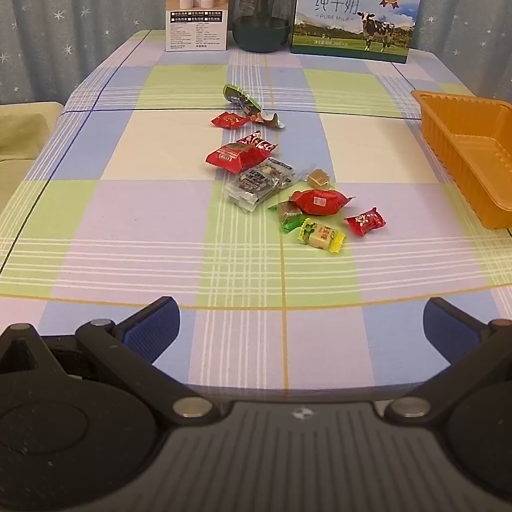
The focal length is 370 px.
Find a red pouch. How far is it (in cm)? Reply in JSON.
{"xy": [315, 201], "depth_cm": 39.8}
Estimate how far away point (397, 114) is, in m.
0.62
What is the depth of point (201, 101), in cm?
57.1
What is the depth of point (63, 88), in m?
0.95
